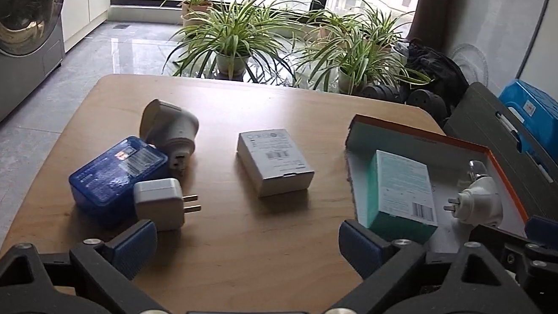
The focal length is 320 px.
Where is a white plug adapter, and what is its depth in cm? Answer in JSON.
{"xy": [159, 201], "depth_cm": 23.9}
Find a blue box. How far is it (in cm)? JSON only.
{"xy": [102, 186], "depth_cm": 24.9}
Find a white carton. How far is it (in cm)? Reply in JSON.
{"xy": [270, 155], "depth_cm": 32.0}
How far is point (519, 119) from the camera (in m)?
0.610
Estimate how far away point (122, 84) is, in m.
0.444
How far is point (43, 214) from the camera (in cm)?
25.0
